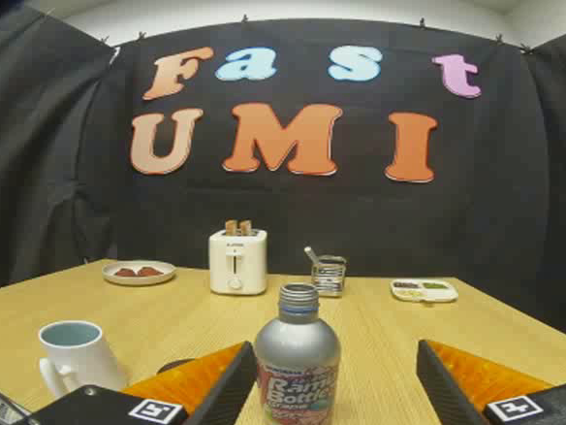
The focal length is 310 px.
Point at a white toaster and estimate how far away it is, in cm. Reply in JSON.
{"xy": [238, 261], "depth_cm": 66.8}
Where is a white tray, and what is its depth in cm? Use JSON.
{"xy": [424, 290], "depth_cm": 69.4}
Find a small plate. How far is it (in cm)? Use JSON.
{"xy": [138, 272], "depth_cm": 73.1}
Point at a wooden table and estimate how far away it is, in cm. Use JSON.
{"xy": [377, 418], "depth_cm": 25.5}
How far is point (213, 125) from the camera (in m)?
0.941
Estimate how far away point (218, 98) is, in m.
0.936
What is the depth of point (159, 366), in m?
0.323
